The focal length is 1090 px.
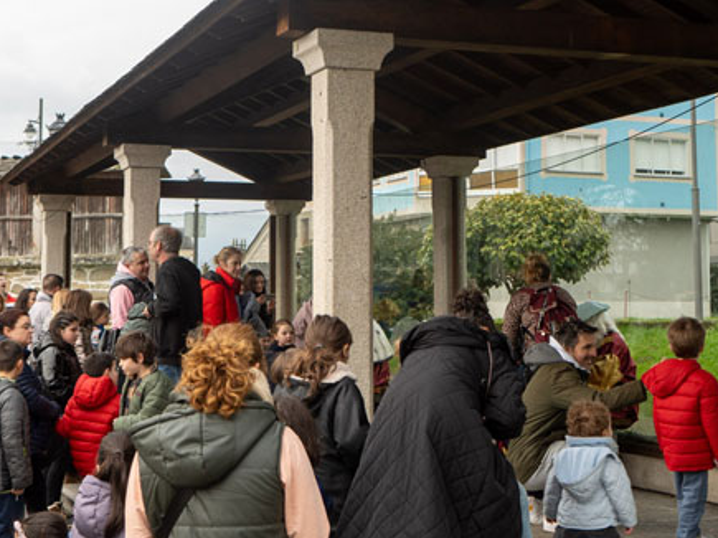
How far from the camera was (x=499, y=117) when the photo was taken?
11874 mm

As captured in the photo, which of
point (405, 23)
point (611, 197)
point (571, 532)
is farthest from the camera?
point (611, 197)

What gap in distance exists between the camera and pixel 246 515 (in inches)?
141

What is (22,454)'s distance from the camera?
6.58m

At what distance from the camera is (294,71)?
10.5 meters

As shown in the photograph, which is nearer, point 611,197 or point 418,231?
point 611,197

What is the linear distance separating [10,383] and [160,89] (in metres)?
4.86

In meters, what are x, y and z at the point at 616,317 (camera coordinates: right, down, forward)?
(2.61, 0.49, 10.92)

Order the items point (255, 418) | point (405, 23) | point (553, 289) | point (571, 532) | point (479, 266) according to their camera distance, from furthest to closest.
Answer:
point (479, 266) → point (553, 289) → point (405, 23) → point (571, 532) → point (255, 418)

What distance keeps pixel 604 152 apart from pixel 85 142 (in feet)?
19.9

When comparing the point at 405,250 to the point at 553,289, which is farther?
the point at 405,250

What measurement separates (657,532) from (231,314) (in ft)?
10.8

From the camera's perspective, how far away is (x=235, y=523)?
3.57m

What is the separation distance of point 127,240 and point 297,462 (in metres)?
8.67

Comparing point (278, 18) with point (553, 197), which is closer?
point (278, 18)

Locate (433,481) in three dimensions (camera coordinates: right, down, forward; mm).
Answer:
(306, 868, 4451)

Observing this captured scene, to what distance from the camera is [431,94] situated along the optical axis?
12.3 m

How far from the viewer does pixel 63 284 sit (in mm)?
12690

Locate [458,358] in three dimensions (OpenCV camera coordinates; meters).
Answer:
(0.43, 0.38, 4.64)

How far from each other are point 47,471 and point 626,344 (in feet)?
16.7

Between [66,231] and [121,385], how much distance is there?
397 inches

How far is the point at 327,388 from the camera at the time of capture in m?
4.90

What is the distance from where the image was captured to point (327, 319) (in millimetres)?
4874
